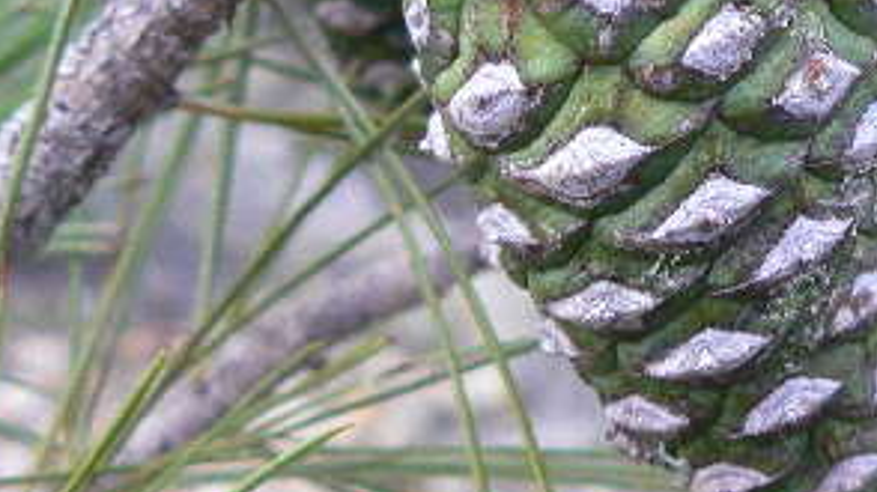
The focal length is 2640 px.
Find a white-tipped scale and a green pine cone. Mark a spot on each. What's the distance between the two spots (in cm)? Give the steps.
White-tipped scale: at (708, 210), depth ≈ 26.0 cm
Green pine cone: at (678, 102), depth ≈ 25.9 cm
Difference across the image ≈ 1.1 cm
Depth difference = 26.0 - 25.9 = 0.1 cm
Straight-line distance = sqrt(difference across the image^2 + depth difference^2) = sqrt(1.1^2 + 0.1^2) = 1.1 cm
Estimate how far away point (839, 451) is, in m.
0.280
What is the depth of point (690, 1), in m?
0.257
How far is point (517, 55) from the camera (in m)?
0.258
